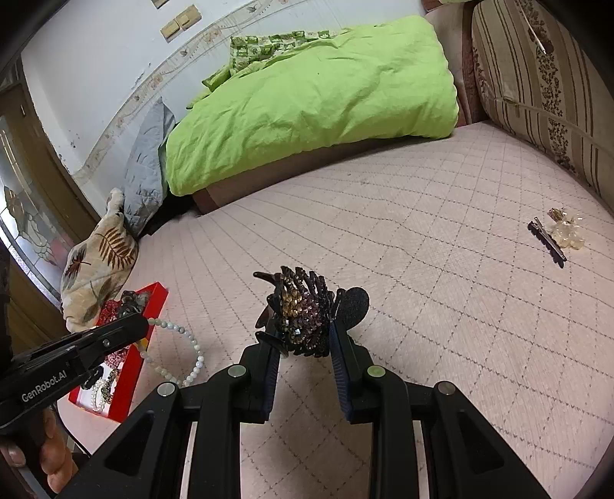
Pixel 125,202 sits 26in from the camera.
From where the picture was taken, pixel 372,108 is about 13in away.
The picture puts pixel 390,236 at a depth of 10in.
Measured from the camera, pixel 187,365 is 10in away.
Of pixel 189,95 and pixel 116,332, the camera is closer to pixel 116,332.
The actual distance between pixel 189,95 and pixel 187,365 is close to 36in.
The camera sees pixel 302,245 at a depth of 12in.
